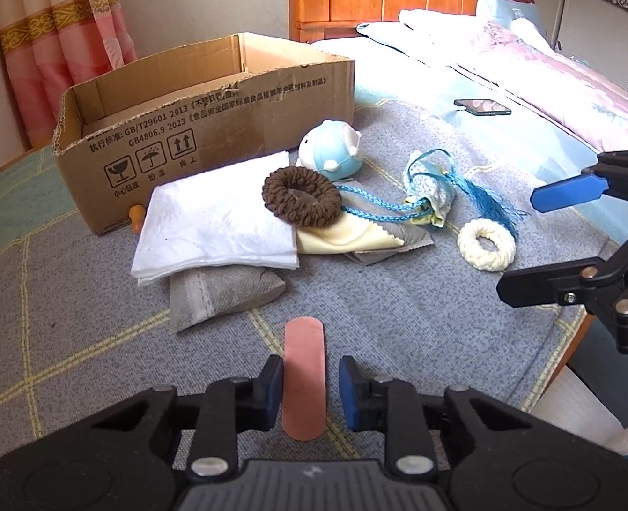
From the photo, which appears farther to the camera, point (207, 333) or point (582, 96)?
point (582, 96)

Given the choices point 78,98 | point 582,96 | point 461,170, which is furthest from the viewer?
point 582,96

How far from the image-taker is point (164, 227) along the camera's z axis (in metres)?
0.198

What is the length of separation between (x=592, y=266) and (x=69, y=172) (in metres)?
0.285

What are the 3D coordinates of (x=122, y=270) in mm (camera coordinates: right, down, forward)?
(-127, 8, 207)

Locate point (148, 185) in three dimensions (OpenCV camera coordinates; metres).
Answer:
(-0.120, -0.053, 0.230)

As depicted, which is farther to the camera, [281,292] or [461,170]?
[461,170]

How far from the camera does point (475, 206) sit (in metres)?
0.257

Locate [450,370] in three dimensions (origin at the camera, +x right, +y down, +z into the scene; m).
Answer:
(0.071, 0.058, 0.163)

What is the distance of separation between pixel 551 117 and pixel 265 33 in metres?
1.051

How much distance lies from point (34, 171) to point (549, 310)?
1.690ft

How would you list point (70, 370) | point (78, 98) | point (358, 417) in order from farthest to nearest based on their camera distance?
point (78, 98) → point (70, 370) → point (358, 417)

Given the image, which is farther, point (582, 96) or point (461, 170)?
point (582, 96)

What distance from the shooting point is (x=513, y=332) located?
0.574ft

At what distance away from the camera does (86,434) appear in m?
0.058

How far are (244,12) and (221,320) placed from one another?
1.310m

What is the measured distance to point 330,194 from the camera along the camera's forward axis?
204 millimetres

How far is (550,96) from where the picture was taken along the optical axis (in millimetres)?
687

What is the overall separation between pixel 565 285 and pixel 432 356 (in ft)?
0.261

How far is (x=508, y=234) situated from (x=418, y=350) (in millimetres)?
111

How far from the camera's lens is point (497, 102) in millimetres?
749

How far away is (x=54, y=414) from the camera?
0.136 m

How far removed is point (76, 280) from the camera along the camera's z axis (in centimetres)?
20.1
